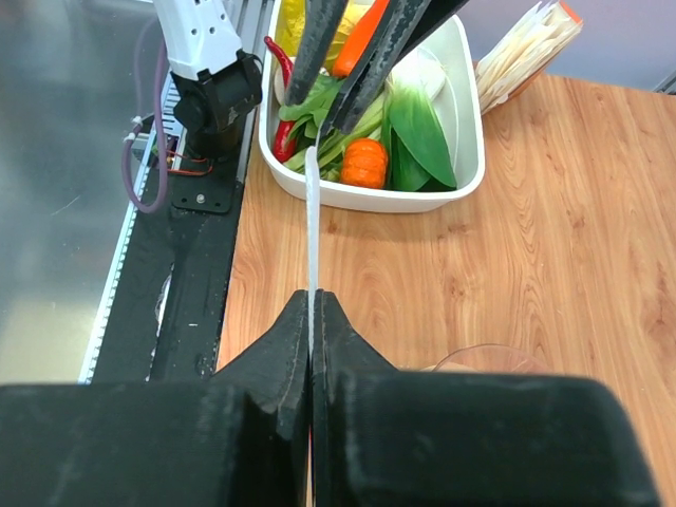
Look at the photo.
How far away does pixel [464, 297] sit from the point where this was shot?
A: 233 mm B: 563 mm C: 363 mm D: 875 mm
B: 563 mm
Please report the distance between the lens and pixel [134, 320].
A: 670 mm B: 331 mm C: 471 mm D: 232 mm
C: 471 mm
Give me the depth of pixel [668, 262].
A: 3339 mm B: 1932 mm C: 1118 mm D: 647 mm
D: 647 mm
